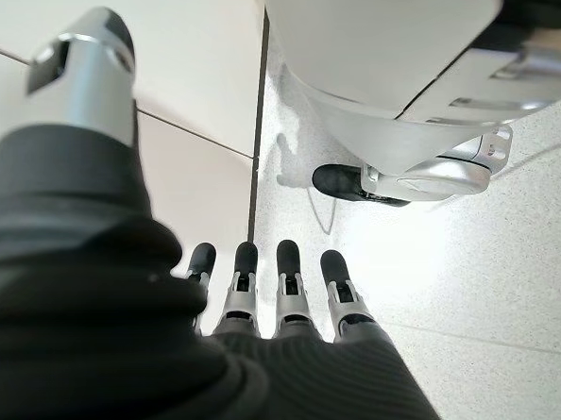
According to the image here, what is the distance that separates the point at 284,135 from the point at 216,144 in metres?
0.25

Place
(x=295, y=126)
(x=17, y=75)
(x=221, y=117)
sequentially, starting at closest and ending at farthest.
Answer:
(x=17, y=75) → (x=221, y=117) → (x=295, y=126)

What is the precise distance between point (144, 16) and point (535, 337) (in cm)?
76.4

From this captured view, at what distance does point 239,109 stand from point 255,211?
0.23 metres

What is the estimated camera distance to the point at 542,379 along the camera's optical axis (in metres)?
0.57

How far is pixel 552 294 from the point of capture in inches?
22.63

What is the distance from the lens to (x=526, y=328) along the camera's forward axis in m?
0.58

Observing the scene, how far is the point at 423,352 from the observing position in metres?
0.60

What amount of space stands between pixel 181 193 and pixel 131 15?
18.6 cm

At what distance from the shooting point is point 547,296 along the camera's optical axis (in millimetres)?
576

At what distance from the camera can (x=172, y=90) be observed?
1.042ft

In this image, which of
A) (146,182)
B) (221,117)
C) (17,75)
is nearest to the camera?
(17,75)

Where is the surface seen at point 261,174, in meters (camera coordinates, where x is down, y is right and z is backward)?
(-0.080, -0.043, -0.650)

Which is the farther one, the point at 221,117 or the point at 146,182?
the point at 221,117

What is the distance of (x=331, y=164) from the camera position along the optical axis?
24.28 inches

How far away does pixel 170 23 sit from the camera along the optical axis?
0.993ft

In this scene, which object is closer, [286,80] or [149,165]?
[149,165]

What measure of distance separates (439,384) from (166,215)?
22.77 inches

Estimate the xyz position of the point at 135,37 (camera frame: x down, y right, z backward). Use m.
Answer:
(-0.160, -0.134, -0.261)

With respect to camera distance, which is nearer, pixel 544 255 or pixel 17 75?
pixel 17 75

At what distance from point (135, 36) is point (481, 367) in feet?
2.40

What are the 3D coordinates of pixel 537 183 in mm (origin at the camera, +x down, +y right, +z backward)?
(-50, 460, -582)

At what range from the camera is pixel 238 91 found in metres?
0.48
